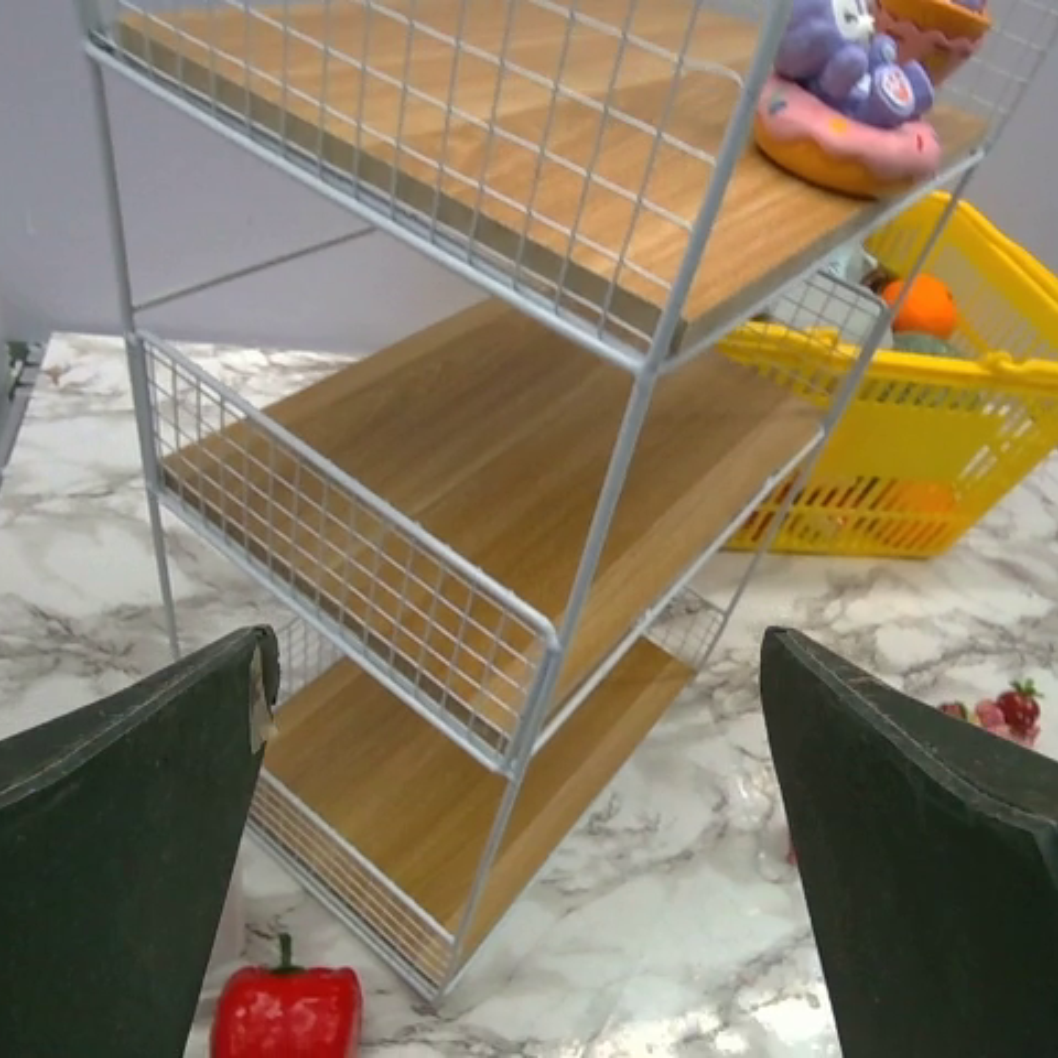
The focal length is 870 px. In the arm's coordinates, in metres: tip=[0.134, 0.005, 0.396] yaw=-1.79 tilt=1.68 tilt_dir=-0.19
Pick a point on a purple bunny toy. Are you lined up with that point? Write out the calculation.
Purple bunny toy: at (834, 54)
Where the gripper would land if lowered straight down: below the picture
Error right in the picture ≈ 0.075 m
Error up in the picture ≈ 0.186 m
Picture right, in the arm's axes = (cos(yaw), sin(yaw)) = (cos(-1.79), sin(-1.79)) = (-0.217, -0.976)
Picture up, in the arm's axes = (-sin(yaw), cos(yaw)) = (0.976, -0.217)
Move = error right × picture right + error up × picture up = 0.075 × (-0.217, -0.976) + 0.186 × (0.976, -0.217) = (0.165, -0.114) m
Goal = tip + move = (0.134, 0.005) + (0.165, -0.114) = (0.299, -0.109) m
Distance to move = √(0.165² + (-0.114)²) = 0.201 m
Lined up (within 0.02 m)? 0.201 ≥ 0.02, so no
